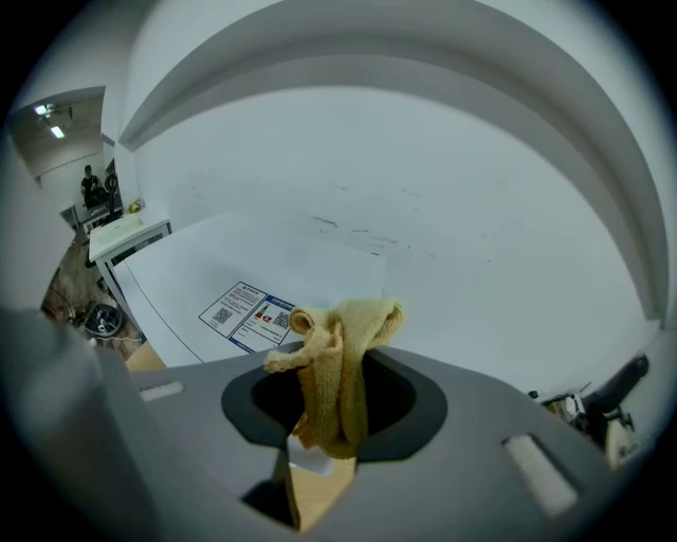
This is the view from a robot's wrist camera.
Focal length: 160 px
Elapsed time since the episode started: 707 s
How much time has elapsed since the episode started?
707 seconds
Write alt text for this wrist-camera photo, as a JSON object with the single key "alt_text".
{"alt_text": "Fisheye view of a grey gripper holding a bunched yellow cloth, with a white surface and a white wall beyond it."}
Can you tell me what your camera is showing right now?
A bunched yellow cloth is at my gripper, in front of a white surface with printed labels and a white wall, while a person in dark clothes is visible in a room far off to the left.
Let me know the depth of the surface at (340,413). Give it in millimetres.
Approx. 76 mm
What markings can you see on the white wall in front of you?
The wall has a few scattered dark scuff marks.
